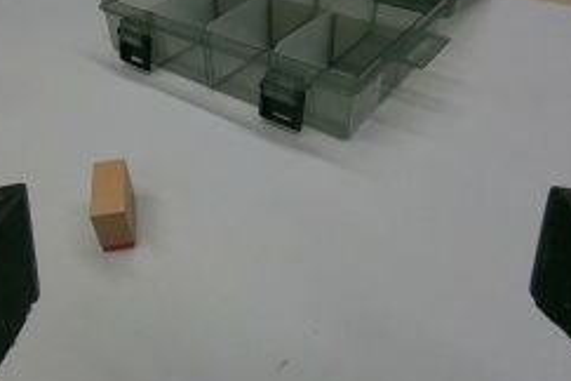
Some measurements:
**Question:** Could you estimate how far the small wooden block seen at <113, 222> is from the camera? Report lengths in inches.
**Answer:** 8.6 in.

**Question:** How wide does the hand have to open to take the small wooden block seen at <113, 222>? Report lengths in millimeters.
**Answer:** 17 mm.

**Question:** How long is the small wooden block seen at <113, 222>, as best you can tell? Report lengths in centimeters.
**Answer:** 4.1 cm.

